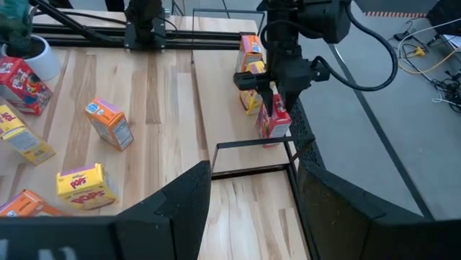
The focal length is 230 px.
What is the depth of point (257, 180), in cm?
59.3
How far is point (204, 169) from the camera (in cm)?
9.5
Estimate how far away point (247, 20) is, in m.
0.897
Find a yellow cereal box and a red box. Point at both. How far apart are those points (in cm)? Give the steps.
Yellow cereal box: at (250, 97), depth ≈ 59.2 cm
Red box: at (27, 94), depth ≈ 53.3 cm
Gap in the image plane ≈ 51.6 cm
Depth gap = 59.2 - 53.3 = 5.9 cm
Distance = sqrt(gap in the image plane^2 + depth gap^2) = sqrt(51.6^2 + 5.9^2) = 51.9 cm
